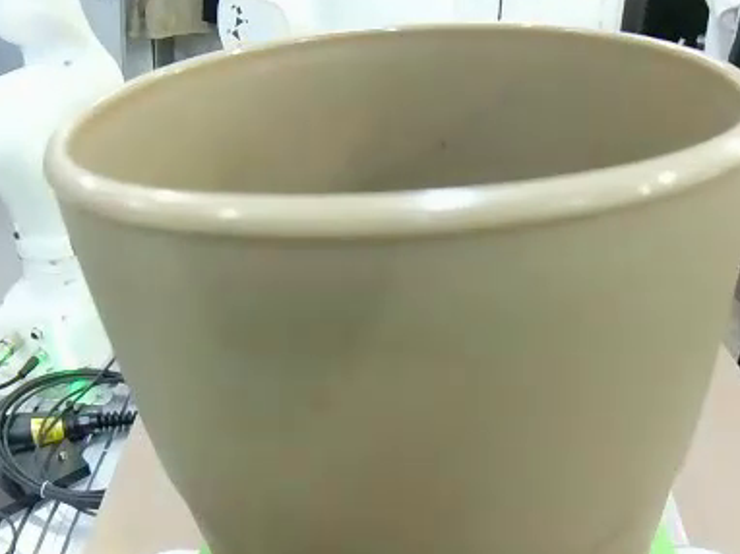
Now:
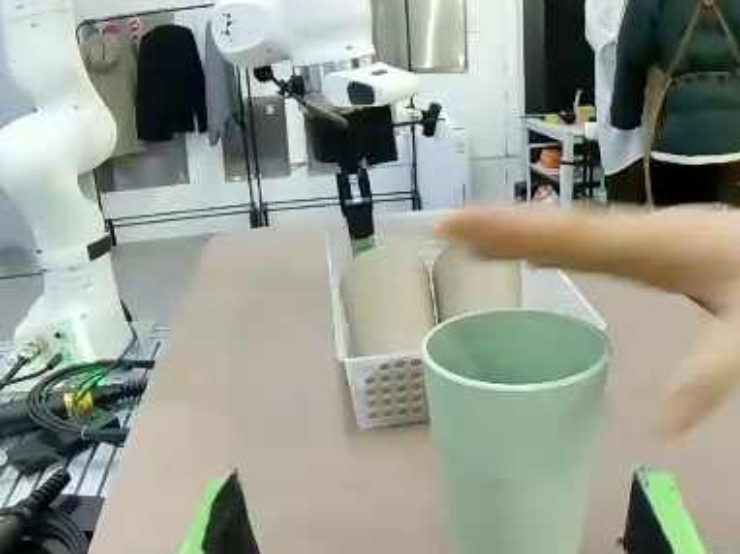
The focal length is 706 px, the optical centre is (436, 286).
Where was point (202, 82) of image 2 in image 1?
out of view
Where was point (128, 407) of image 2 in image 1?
[104, 443]
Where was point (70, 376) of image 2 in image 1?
[46, 389]
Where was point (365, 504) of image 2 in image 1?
out of view
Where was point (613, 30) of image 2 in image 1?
out of view
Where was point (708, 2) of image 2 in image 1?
out of view
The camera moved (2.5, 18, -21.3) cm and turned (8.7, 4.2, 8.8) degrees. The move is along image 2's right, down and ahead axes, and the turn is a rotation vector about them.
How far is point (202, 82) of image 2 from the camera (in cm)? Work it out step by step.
Match in image 1: out of view, so can't triangulate
Depth by eye: about 373.6 cm
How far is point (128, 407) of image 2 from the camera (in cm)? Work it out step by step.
Match in image 1: (104, 443)
Lens distortion: too large to triangulate
Depth by eye: about 87.2 cm
